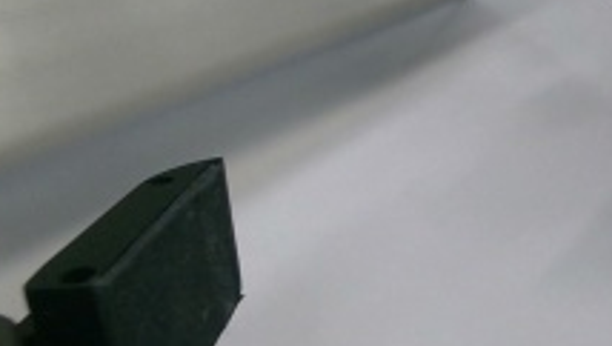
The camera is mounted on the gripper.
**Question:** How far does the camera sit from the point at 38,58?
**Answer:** 290 mm

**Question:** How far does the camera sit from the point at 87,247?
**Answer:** 82 mm

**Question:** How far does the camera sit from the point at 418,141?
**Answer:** 312 mm

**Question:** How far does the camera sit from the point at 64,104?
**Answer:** 275 mm

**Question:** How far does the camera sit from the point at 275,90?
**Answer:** 320 mm

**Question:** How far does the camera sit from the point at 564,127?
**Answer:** 341 mm

